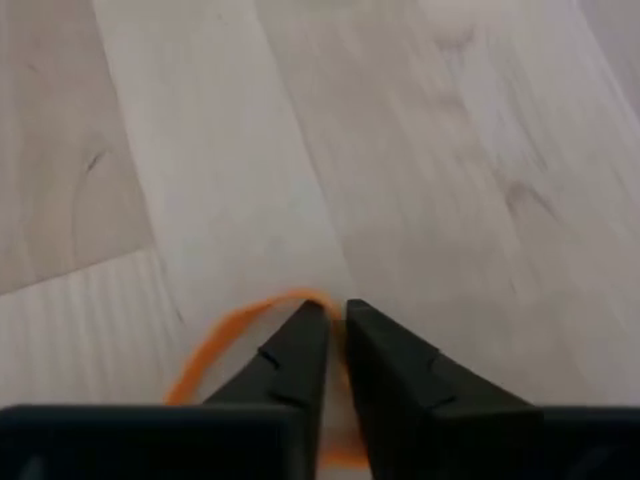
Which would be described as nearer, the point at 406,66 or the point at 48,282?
the point at 48,282

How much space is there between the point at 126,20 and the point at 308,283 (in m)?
0.086

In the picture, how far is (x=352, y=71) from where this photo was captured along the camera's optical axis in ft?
0.383

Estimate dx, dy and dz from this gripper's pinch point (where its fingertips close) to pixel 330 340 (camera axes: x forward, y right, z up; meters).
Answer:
(-0.006, -0.001, -0.004)

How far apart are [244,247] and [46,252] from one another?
0.048m

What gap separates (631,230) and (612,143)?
2.4 cm

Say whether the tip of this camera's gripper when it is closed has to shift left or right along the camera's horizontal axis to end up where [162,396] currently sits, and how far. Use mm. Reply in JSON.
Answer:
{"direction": "left", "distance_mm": 40}

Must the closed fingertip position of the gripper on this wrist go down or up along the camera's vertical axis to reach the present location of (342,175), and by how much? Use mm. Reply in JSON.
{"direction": "up", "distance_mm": 36}

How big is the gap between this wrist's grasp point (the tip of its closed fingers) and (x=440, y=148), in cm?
5.2

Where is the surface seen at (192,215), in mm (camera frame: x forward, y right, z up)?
(105, -32, 6)

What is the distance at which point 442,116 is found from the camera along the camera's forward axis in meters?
0.117

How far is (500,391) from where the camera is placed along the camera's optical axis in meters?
0.064

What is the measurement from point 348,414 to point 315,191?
5.4 centimetres

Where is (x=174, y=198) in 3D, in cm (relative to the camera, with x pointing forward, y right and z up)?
(10.5, -3.6, 1.0)

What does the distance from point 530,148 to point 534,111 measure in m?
0.011

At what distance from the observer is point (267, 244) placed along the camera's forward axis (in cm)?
10.5

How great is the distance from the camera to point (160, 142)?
109mm

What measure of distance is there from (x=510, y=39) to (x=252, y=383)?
0.376 feet

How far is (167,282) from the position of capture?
0.101 meters

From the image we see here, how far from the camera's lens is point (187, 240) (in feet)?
0.338

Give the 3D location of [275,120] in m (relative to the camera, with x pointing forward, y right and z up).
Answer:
(0.113, -0.012, 0.031)

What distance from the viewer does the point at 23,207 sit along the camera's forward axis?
0.103m

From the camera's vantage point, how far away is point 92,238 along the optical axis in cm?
10.1

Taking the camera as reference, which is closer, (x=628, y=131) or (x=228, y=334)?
(x=228, y=334)

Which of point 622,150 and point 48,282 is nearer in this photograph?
point 48,282
